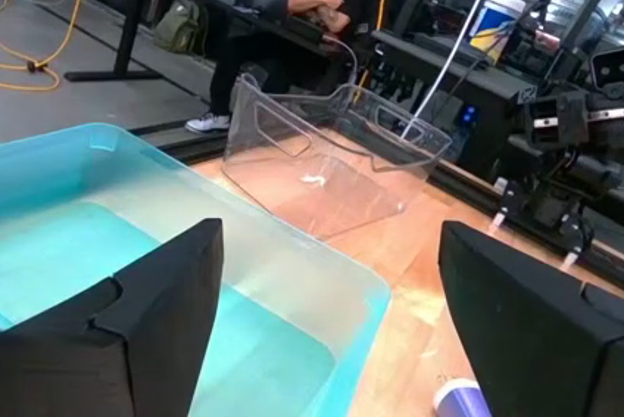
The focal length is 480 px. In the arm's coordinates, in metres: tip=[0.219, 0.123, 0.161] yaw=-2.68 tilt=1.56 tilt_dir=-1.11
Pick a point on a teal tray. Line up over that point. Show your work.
Teal tray: pixel (90, 254)
Going straight down, the gripper lands: below the image
Gap right in the image: about -0.093 m
Gap up in the image: about 0.196 m
Image right, in the arm's axes = (cos(yaw), sin(yaw)) = (cos(-2.68), sin(-2.68)) = (-0.895, -0.445)
Image up, in the arm's axes = (-sin(yaw), cos(yaw)) = (0.445, -0.895)
Move = gap right * image right + gap up * image up = -0.093 * (-0.895, -0.445) + 0.196 * (0.445, -0.895) = (0.170, -0.134) m
New position = tip + move = (0.219, 0.123) + (0.170, -0.134) = (0.389, -0.011) m
Distance to move = sqrt(0.170^2 + (-0.134)^2) = 0.216 m
Lined up already (within 0.02 m)? 0.216 >= 0.02, so no
